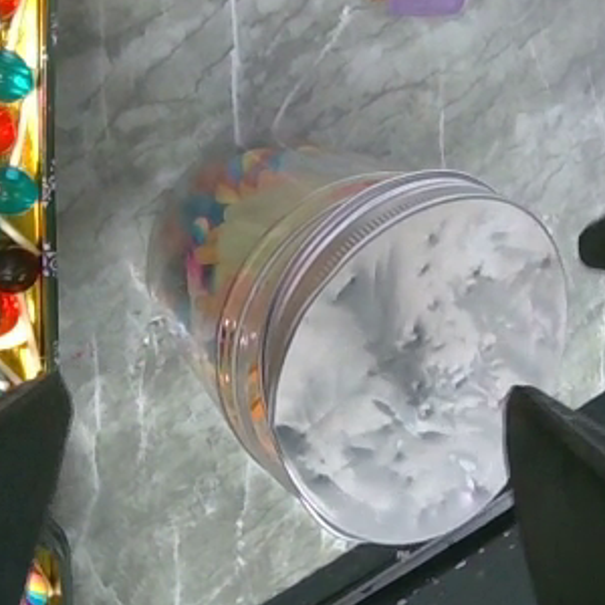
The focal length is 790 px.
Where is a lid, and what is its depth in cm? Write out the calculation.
Location: (440, 315)
Edge pixels: (333, 527), (493, 194)
Size in pixels = √((493 - 333)² + (527 - 194)²) = 369 px
True size ≈ 8.1 cm
Distance = focal length · true size / size in pixels = 790 · 8.1 / 369 = 17.3 cm
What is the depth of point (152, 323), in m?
0.262
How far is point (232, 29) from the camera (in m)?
0.245
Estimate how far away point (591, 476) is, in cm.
10.3
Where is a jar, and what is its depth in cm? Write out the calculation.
Location: (359, 305)
Edge pixels: (318, 518), (378, 166)
Size in pixels = √((378 - 318)² + (518 - 166)²) = 357 px
True size ≈ 8.1 cm
Distance = focal length · true size / size in pixels = 790 · 8.1 / 357 = 17.9 cm
